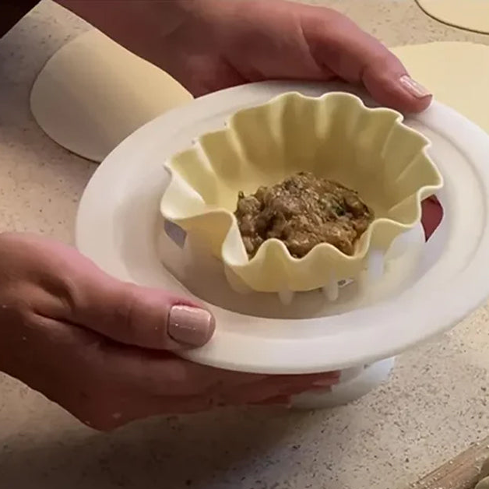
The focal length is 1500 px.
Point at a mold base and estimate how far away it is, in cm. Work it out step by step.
Position in the image: (348, 386)
Opposite edges: (294, 408), (395, 364)
Span in the image = √((395 - 294)² + (408 - 364)²) = 110 px
True span ≈ 4.6 cm
Distance = focal length × true span / span in the image = 1500 × 4.6 / 110 = 62.7 cm
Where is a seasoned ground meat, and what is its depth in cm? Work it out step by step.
Position in the image: (302, 215)
Opposite edges: (235, 215), (372, 215)
Span in the image = 372 - 235 = 137 px
True span ≈ 5.4 cm
Distance = focal length × true span / span in the image = 1500 × 5.4 / 137 = 59.1 cm
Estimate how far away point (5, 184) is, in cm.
74.3
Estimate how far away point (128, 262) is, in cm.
57.8
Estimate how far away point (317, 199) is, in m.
0.59
